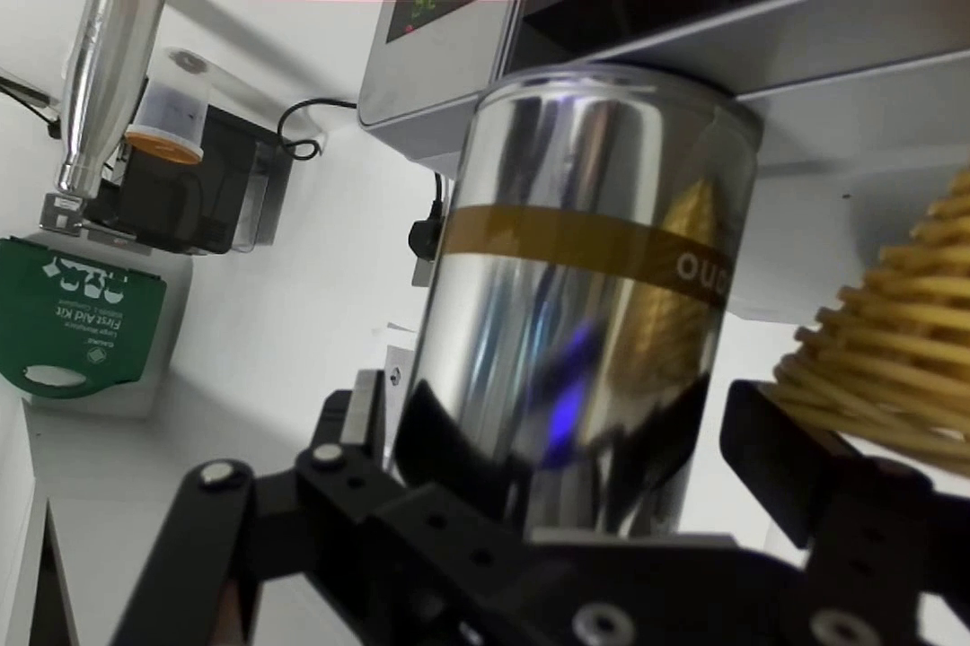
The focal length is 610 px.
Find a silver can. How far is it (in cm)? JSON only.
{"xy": [589, 245], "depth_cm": 12.9}
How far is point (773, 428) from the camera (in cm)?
13.2
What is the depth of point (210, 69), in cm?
90.5
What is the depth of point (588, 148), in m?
0.130
